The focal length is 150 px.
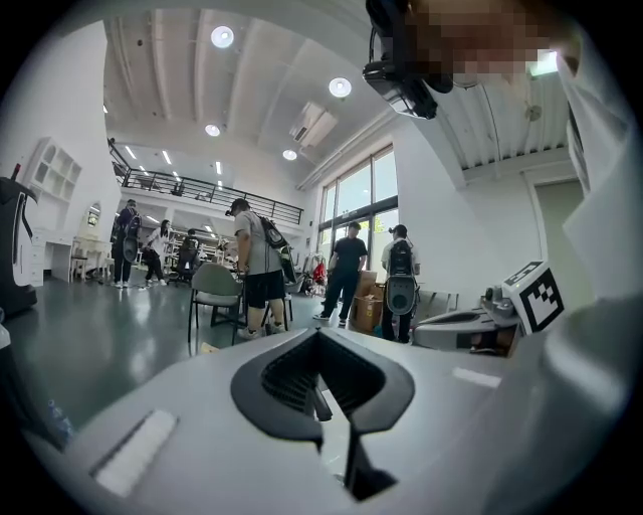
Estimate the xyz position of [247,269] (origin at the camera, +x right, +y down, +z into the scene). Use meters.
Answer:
(-0.675, 0.134, 1.402)

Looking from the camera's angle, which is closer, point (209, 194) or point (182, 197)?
point (182, 197)

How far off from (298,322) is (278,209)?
17.848 feet

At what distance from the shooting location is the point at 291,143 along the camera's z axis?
539.7 cm

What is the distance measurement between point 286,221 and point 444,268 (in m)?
5.900

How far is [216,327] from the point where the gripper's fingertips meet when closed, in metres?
2.039

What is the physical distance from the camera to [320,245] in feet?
19.166

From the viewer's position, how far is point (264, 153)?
235.20 inches

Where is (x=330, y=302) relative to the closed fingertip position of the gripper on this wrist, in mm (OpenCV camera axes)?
(227, 788, 2532)

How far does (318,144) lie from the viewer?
5.101 m

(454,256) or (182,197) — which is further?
(182,197)

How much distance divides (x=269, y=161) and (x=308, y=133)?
2770 millimetres

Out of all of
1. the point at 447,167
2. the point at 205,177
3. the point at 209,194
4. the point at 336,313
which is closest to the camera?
the point at 447,167

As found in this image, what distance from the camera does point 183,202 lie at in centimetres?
423.0

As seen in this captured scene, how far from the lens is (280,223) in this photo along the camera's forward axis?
6352 mm

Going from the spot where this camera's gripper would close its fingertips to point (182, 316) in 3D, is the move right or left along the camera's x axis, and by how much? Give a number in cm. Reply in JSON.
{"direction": "left", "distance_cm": 181.0}

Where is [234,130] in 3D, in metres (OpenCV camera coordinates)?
(-3.406, -5.190, 4.760)

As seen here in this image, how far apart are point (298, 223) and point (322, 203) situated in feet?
4.957

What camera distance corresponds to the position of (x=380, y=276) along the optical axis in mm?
3501

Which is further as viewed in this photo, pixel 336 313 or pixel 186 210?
pixel 186 210

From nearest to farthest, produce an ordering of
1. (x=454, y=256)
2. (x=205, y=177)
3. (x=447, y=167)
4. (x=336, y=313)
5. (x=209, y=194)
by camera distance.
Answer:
(x=447, y=167) → (x=454, y=256) → (x=336, y=313) → (x=209, y=194) → (x=205, y=177)

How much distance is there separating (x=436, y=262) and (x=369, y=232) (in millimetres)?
2001

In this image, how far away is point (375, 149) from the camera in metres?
3.905

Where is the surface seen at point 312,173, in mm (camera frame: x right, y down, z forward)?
(-159, -3304, 5680)

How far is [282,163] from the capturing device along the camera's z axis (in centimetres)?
650.0

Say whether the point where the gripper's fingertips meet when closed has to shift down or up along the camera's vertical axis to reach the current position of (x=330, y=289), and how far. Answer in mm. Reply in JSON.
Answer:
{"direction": "down", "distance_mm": 554}

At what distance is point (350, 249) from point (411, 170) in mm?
2218
